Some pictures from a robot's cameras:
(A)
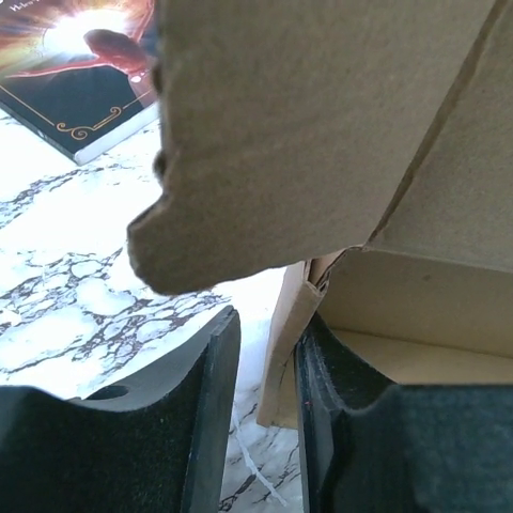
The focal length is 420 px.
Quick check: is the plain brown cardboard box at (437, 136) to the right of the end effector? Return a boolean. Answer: true
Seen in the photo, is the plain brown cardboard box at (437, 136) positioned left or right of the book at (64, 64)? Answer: right
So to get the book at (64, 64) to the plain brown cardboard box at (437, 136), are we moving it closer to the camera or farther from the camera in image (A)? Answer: closer
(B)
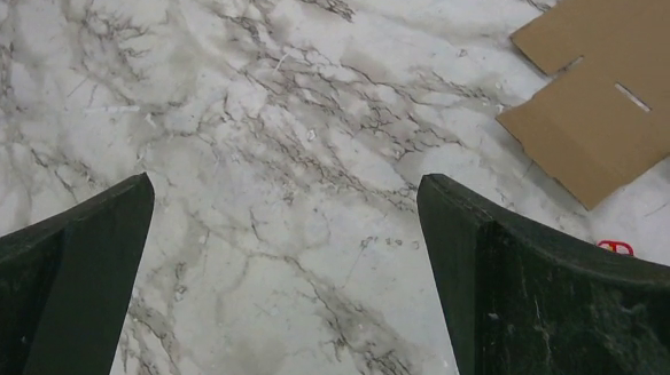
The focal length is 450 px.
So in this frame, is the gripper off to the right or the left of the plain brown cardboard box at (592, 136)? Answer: left
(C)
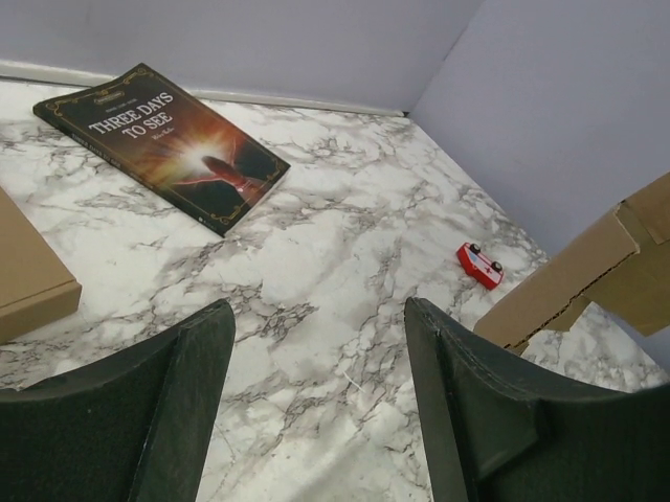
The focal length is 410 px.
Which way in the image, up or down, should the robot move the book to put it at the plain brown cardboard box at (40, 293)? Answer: down
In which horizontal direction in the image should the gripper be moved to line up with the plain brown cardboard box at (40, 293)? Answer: left
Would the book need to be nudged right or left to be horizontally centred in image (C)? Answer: right
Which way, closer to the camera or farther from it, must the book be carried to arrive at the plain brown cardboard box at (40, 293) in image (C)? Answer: closer
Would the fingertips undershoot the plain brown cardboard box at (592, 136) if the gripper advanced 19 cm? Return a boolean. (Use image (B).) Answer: false
